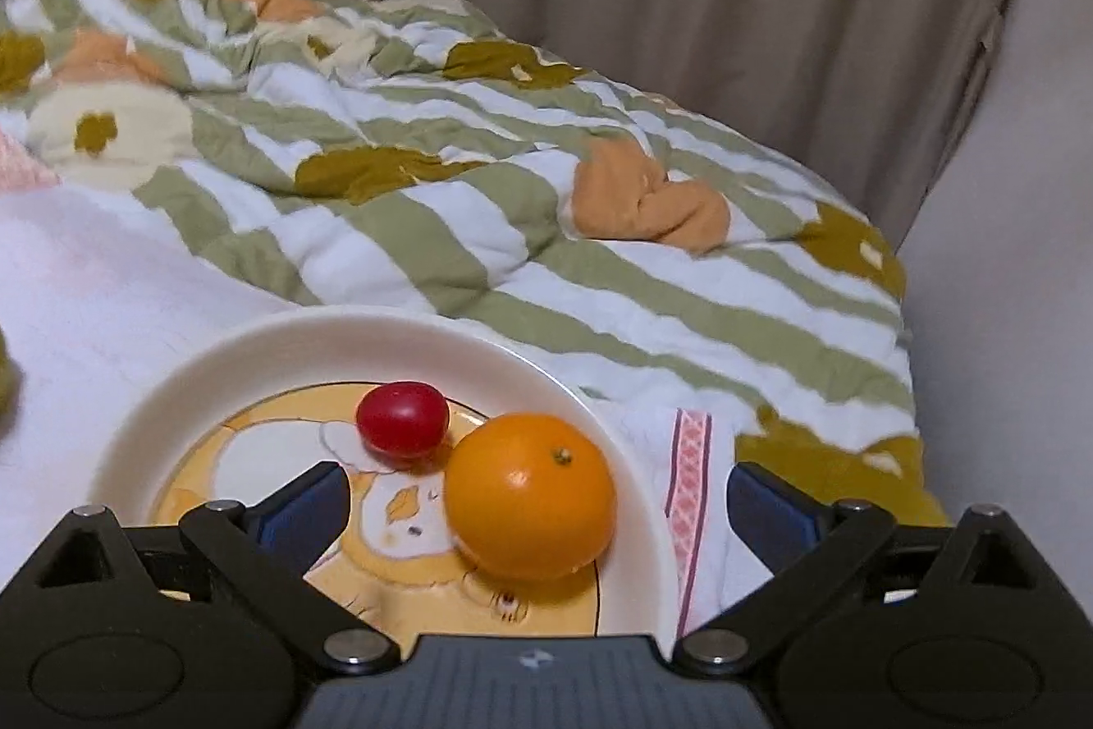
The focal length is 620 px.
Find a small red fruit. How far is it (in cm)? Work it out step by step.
Pixel: (403, 418)
Opposite edges: (355, 426), (449, 426)
Apparent span = 449 − 355 = 94 px
Actual span ≈ 3.6 cm
Depth = focal length × actual span ÷ apparent span = 620 × 3.6 ÷ 94 = 23.7 cm
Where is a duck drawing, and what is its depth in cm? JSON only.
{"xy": [402, 533], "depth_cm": 20.7}
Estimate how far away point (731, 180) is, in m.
0.878
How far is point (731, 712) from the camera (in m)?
0.046
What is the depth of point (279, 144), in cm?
68.1
